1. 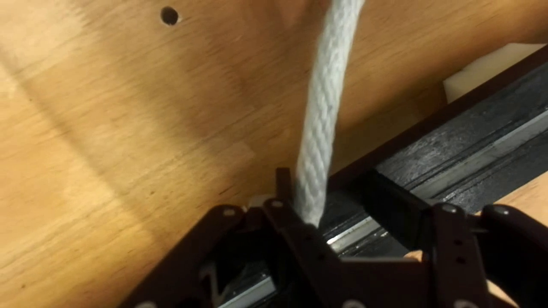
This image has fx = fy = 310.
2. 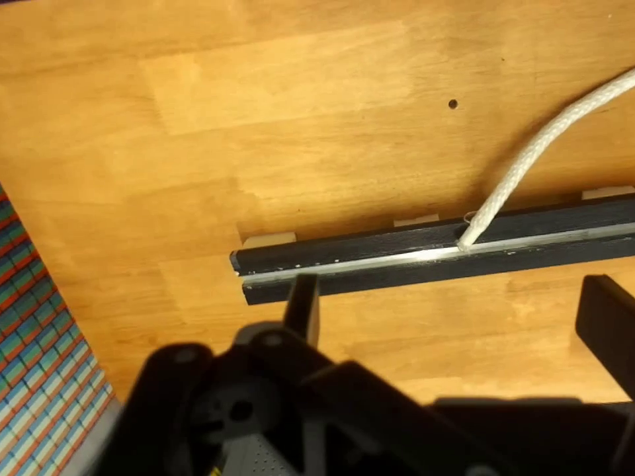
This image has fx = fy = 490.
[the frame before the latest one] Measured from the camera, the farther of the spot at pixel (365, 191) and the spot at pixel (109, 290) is the spot at pixel (109, 290).
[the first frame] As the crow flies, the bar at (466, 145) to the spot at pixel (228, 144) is thirteen centimetres.
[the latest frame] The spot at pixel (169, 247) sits sixty-one centimetres from the camera.
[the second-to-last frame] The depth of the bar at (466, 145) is sixteen centimetres.
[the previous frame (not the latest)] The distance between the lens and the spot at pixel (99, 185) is twenty centimetres.
